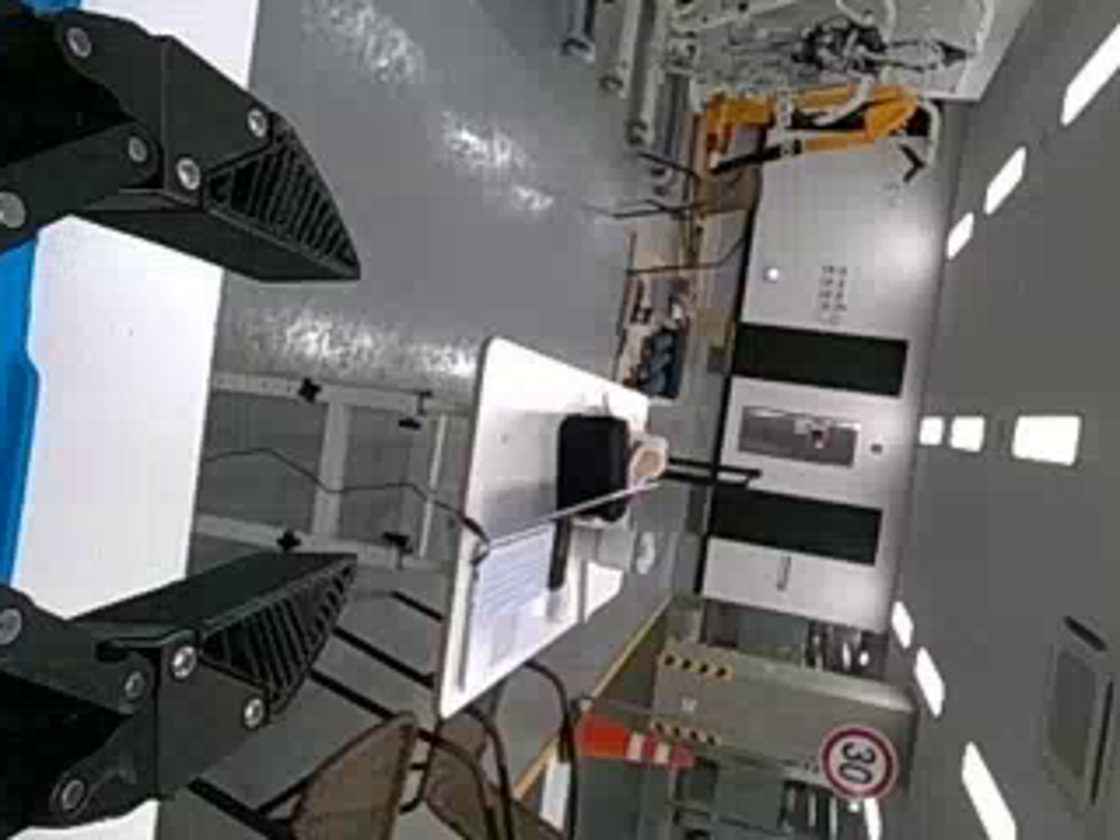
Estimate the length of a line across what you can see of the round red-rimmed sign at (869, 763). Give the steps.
Real size ≈ 42.6 cm
Edge pixels: (824, 763), (897, 763)
Size in pixels = 897 - 824 = 73 px
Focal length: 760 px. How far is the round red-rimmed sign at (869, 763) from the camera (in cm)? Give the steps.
Depth = focal length × real size / size in pixels = 760 × 42.6 / 73 = 443.5 cm
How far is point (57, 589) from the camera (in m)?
0.444
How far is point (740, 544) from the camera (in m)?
9.666
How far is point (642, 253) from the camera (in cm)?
493.4
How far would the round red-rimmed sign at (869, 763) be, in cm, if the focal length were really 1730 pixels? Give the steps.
Depth = focal length × real size / size in pixels = 1730 × 42.6 / 73 = 1009.6 cm
